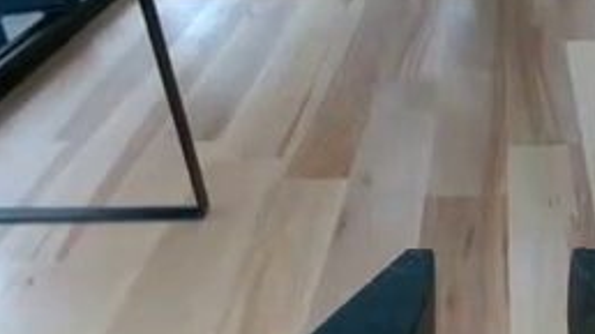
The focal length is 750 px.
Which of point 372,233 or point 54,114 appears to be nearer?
point 372,233

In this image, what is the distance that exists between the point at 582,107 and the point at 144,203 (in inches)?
10.55

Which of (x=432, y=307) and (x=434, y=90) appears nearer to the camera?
(x=432, y=307)

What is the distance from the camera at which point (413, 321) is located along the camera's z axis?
7.9 centimetres

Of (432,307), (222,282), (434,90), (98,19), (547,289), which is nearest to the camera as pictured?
(432,307)

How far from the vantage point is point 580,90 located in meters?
0.46

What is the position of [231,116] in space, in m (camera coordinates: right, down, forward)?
(-0.041, -0.034, 0.515)

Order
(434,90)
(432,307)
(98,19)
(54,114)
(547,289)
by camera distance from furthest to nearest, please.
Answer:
1. (98,19)
2. (54,114)
3. (434,90)
4. (547,289)
5. (432,307)

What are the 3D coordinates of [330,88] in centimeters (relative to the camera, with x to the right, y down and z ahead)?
(2.5, -5.5, 52.5)

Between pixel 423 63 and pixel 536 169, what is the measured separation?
0.16 meters

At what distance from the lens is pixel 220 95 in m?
0.55

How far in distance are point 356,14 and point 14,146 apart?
0.921 feet

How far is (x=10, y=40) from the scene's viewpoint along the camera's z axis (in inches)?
25.44

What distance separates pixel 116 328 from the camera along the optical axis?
1.173 feet

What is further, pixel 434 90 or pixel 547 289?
pixel 434 90

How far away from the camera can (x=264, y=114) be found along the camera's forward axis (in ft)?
1.68

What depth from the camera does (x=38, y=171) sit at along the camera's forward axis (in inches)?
19.41

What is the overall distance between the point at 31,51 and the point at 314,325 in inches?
15.91

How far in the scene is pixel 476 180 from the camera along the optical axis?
15.84 inches

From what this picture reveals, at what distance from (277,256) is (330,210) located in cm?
4.3

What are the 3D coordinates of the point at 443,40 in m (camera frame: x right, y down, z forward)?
(0.113, -0.098, 0.564)

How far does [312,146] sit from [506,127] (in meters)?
0.12

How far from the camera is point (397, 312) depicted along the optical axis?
3.21 inches
